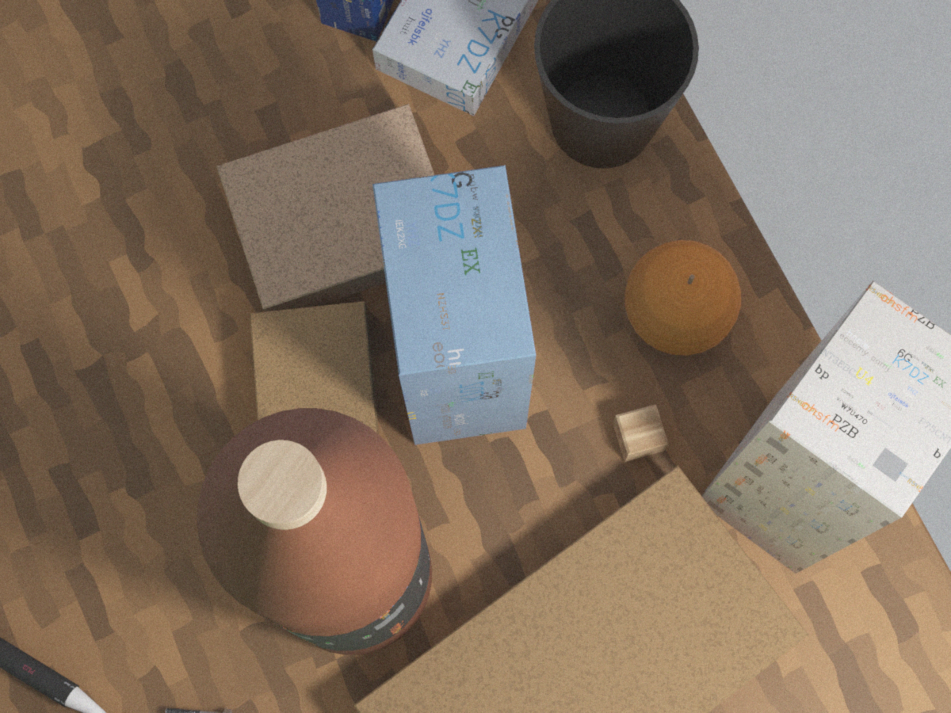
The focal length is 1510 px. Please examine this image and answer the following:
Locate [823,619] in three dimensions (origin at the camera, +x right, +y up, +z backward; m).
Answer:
(0.192, -0.145, -0.831)

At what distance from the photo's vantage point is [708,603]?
2.610ft

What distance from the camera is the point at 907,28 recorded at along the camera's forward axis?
1635mm

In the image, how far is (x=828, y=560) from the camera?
0.839m

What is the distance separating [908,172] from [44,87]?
3.251 ft

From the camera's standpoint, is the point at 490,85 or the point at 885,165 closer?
the point at 490,85

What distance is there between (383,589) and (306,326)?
269 mm

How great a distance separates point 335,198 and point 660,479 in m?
0.244

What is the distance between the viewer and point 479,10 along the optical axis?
891 millimetres

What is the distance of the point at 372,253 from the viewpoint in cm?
85.5

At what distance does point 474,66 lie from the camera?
88.3 cm

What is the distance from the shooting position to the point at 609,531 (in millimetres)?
805

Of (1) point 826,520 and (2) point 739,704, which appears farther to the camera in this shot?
(2) point 739,704

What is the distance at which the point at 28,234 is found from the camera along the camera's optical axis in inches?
34.98

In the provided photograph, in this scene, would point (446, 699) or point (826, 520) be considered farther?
point (446, 699)

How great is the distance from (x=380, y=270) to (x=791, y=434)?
0.300m

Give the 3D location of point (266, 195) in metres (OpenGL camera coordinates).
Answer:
(-0.119, 0.092, -0.864)

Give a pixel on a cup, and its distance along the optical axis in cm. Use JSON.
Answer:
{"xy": [612, 73], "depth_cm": 90.5}
